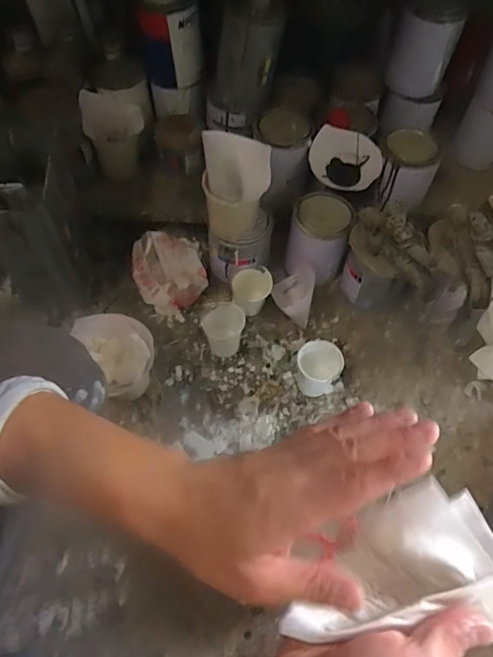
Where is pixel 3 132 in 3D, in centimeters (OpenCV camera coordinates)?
(-36.4, -29.4, 71.2)

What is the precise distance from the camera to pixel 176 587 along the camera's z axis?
626mm

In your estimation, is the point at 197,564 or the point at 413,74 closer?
the point at 197,564

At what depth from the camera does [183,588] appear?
625 millimetres

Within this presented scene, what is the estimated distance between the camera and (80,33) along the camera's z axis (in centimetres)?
91.8

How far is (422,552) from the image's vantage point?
278 millimetres

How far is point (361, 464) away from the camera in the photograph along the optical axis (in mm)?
256

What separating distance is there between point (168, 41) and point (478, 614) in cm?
87.2

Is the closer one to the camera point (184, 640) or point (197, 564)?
point (197, 564)

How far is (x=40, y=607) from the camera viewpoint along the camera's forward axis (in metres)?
0.621

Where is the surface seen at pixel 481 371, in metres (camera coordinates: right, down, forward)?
(0.387, 0.070, 0.785)

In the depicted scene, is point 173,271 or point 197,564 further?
point 173,271

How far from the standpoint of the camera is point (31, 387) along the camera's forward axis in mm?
329

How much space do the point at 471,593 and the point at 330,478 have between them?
10.5cm

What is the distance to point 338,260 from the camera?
81.6 centimetres

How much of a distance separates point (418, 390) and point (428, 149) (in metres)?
0.402

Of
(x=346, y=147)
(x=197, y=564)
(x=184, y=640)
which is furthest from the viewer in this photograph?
(x=346, y=147)

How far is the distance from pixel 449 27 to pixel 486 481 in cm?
71.8

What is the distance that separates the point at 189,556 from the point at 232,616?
41.6cm

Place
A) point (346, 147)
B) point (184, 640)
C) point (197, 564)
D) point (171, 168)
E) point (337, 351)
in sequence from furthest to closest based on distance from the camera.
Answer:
point (171, 168)
point (346, 147)
point (337, 351)
point (184, 640)
point (197, 564)

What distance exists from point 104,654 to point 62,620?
71mm

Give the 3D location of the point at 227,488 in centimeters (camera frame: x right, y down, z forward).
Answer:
(-1.1, 9.1, 26.9)

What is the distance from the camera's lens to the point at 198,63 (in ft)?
2.793
